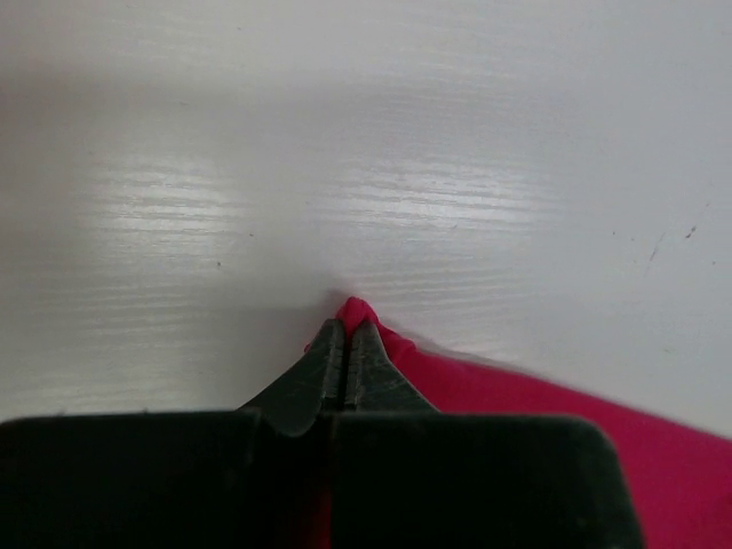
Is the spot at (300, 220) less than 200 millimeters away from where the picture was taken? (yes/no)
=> yes
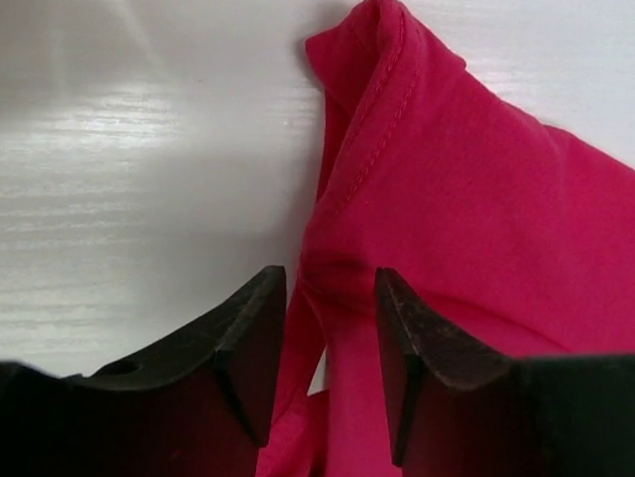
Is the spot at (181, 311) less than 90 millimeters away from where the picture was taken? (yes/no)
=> no
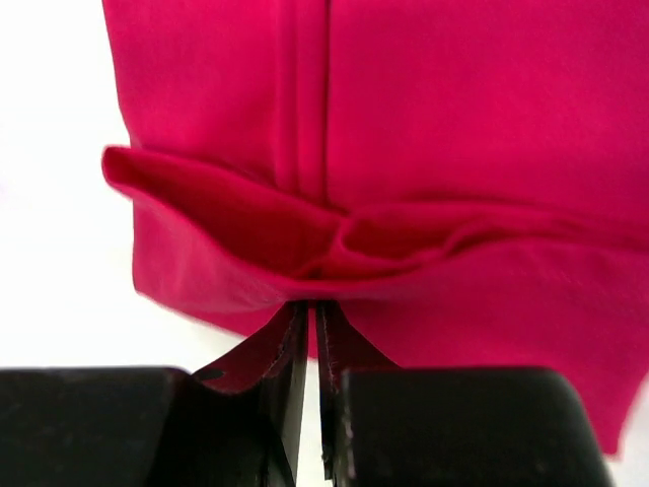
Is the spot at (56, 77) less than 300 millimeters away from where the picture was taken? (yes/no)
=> yes
